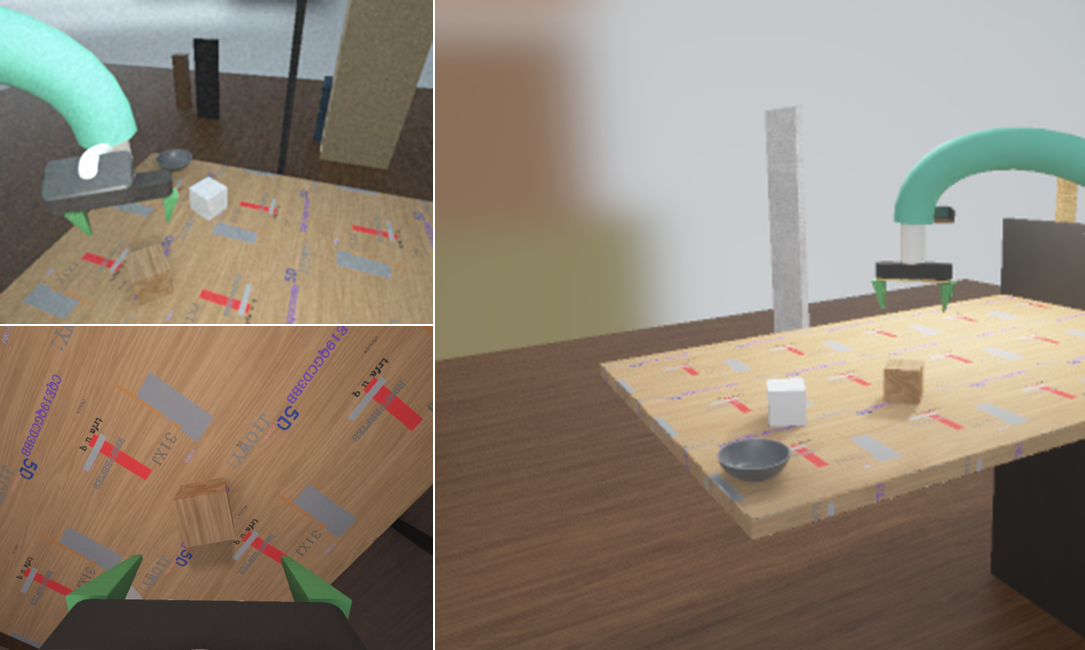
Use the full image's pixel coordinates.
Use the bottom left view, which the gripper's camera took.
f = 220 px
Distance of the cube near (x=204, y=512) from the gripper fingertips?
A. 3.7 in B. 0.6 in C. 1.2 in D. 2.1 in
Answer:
A
